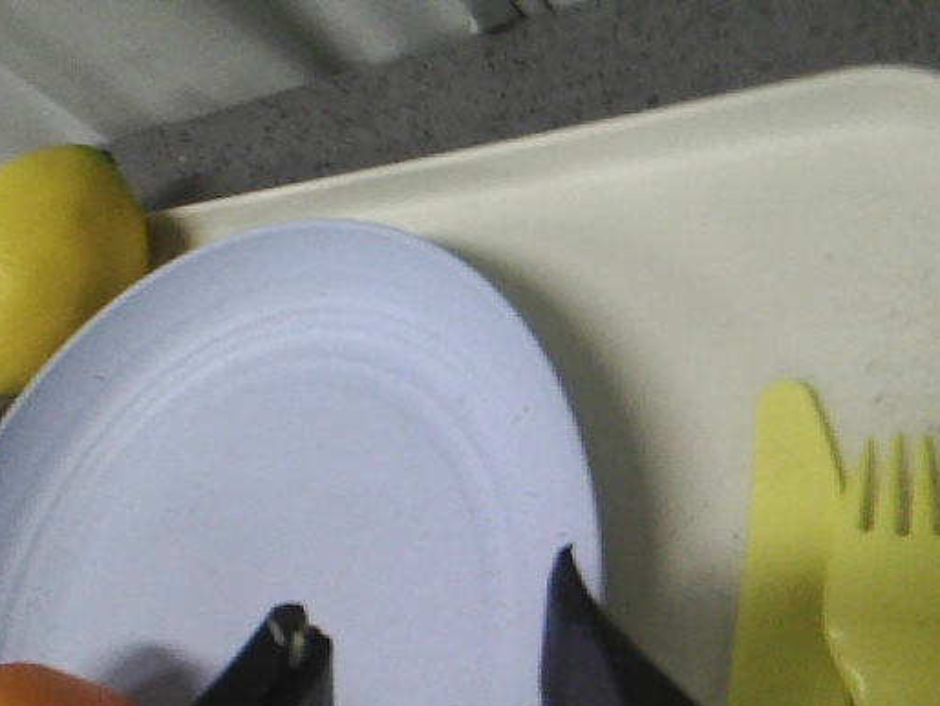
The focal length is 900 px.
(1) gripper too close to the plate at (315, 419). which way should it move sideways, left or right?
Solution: right
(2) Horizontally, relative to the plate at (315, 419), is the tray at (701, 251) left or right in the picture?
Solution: right
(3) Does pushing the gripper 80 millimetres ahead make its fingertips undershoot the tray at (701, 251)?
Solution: yes
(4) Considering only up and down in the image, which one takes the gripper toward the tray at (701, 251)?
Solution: up
